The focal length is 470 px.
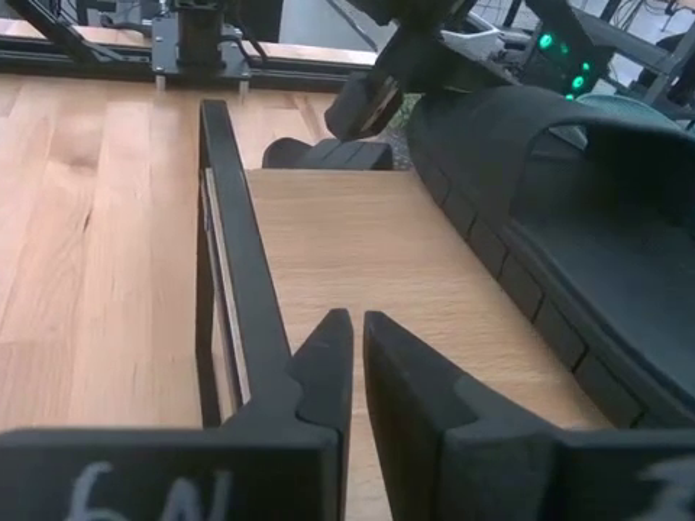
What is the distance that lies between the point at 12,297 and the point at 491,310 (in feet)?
1.025

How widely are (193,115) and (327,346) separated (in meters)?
0.548

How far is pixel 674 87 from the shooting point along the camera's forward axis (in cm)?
340.4

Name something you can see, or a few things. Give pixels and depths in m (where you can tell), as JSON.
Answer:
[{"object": "black slide", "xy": [578, 217]}, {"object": "shelf", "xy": [404, 275], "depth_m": 0.198}]

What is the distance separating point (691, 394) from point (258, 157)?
452 millimetres

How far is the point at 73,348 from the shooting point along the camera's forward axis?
0.961 feet

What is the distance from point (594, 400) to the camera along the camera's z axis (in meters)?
0.166

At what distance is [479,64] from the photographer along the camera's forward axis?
0.252 meters

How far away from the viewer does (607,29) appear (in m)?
3.367

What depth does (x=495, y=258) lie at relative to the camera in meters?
0.205

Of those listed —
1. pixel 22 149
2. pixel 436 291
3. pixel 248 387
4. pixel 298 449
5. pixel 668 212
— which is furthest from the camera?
pixel 22 149

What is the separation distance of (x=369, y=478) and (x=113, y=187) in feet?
1.290

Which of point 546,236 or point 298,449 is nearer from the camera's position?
point 298,449

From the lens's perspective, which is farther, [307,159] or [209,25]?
[209,25]

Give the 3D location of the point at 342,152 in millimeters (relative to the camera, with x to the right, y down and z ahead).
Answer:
(-6, -102, 449)

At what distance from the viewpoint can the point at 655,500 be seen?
0.127ft

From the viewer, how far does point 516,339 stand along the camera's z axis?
0.599 ft

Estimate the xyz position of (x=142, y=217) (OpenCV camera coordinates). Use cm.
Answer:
(-17.9, -3.7, 40.0)
